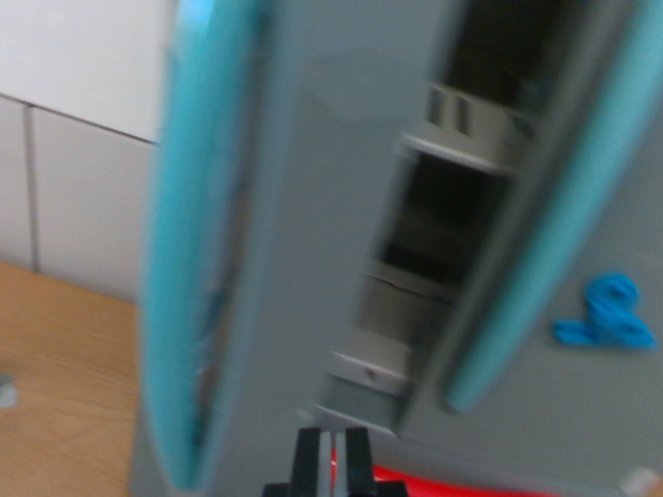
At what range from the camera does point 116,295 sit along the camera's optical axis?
0.717 meters

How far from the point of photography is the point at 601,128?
256 mm

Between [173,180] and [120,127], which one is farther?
[120,127]

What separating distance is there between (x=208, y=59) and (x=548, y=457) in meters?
0.342

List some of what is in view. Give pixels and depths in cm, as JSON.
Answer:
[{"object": "white tiled wall", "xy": [73, 135], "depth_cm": 59.2}, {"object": "blue logo", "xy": [606, 316], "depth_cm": 31.8}, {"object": "light-blue trim strip", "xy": [549, 238], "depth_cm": 28.1}]

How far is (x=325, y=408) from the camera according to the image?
0.434m

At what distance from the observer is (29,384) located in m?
0.577

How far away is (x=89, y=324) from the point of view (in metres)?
0.650

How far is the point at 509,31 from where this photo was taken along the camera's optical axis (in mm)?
456

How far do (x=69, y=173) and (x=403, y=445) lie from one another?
42.2 centimetres

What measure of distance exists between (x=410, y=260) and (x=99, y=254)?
13.49 inches

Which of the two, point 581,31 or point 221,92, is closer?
point 221,92

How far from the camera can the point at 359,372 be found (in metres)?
0.430

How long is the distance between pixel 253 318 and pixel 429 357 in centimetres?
18.7

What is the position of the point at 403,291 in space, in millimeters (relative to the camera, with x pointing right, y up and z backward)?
(56, -30, -523)

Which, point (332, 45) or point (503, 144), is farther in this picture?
point (503, 144)

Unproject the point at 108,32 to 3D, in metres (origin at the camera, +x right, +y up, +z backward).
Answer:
(-0.185, 0.181, -0.519)

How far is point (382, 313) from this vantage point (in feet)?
1.620
